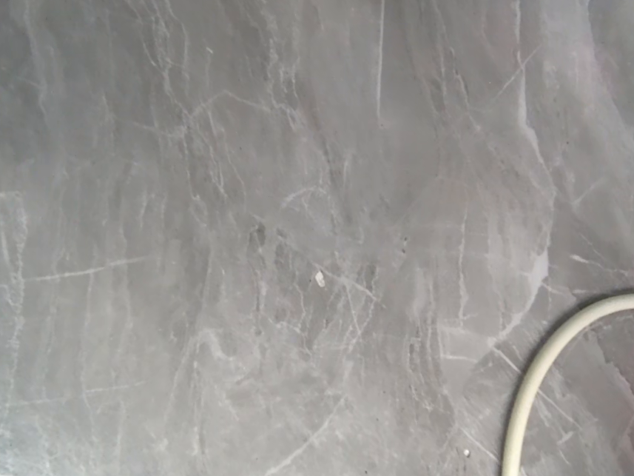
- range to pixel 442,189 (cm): 22.3
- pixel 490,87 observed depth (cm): 23.2
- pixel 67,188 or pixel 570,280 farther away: pixel 570,280
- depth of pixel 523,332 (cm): 23.8
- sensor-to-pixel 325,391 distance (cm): 20.3
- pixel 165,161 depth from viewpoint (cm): 18.3
